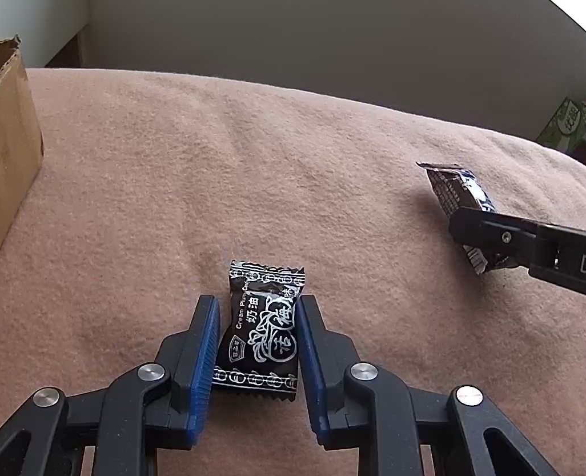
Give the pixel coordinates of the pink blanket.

(207, 155)

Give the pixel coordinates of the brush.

The camera can't see the brush from here.

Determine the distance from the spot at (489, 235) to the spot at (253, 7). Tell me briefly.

Measured point to point, the spot at (489, 235) and the spot at (253, 7) are 55.0 cm apart.

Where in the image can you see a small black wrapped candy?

(264, 334)

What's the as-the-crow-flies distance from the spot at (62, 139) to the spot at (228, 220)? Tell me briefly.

The spot at (228, 220) lies at a distance from the spot at (62, 139) of about 10.1 cm.

